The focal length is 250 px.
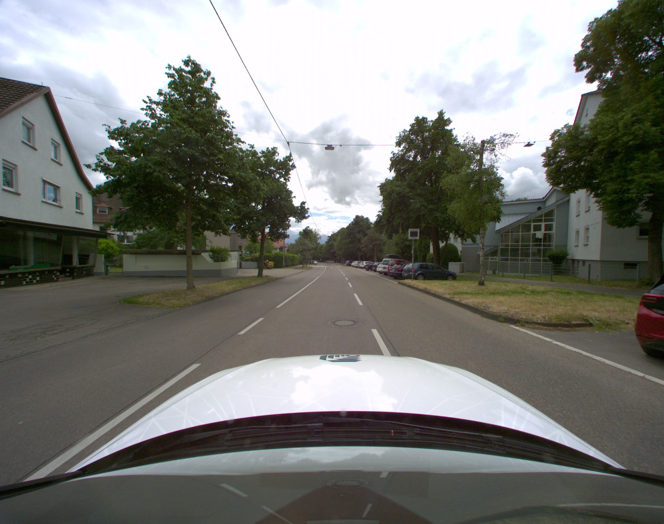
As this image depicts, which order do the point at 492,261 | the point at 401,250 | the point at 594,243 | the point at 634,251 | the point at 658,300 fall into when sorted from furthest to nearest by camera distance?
the point at 401,250
the point at 492,261
the point at 594,243
the point at 634,251
the point at 658,300

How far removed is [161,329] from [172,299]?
3791 millimetres

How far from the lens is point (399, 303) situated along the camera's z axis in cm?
876

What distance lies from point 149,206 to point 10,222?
596 cm

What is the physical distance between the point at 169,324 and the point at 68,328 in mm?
2009

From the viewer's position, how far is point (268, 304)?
28.8 feet

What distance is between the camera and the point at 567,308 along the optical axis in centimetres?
648

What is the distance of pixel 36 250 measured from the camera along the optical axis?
44.5 ft

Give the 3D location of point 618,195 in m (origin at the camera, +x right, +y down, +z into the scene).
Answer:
(13.08, -2.99, 11.53)

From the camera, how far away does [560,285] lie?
14182mm

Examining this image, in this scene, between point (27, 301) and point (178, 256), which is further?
point (178, 256)

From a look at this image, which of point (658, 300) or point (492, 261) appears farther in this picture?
point (492, 261)

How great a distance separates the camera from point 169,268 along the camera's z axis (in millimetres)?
19722

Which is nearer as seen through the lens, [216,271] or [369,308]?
[369,308]

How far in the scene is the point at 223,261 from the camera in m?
21.9

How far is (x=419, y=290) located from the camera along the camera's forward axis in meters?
12.0

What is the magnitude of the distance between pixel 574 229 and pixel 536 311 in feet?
80.5

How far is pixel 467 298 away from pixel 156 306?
10.4m

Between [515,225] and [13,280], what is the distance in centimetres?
3805

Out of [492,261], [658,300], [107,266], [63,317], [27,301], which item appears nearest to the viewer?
[658,300]

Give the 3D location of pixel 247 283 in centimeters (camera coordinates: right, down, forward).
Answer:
(-551, 140, 1538)

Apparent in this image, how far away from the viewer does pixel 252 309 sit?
797cm

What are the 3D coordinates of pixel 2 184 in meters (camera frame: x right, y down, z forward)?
(-15.24, -3.42, 11.33)
